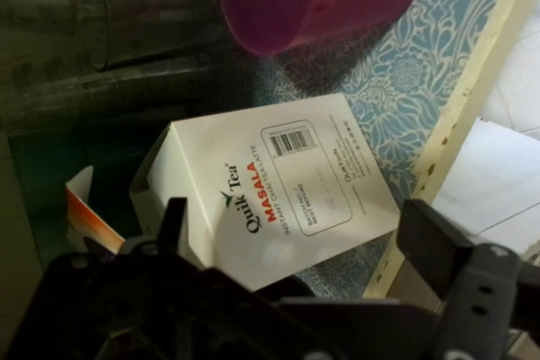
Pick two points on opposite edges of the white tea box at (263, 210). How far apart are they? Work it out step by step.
Real size ≈ 9.5 cm
Opposite edges: (222, 113), (291, 275)
Size in pixels = √((291 - 222)² + (275 - 113)²) = 176 px
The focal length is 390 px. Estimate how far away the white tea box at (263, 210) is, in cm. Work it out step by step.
Depth = focal length · real size / size in pixels = 390 · 9.5 / 176 = 21.1 cm
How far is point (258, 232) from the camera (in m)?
0.203
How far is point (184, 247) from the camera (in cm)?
14.3
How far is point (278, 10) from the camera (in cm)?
17.7
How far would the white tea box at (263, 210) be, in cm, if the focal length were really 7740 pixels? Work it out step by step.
Depth = focal length · real size / size in pixels = 7740 · 9.5 / 176 = 417.8 cm
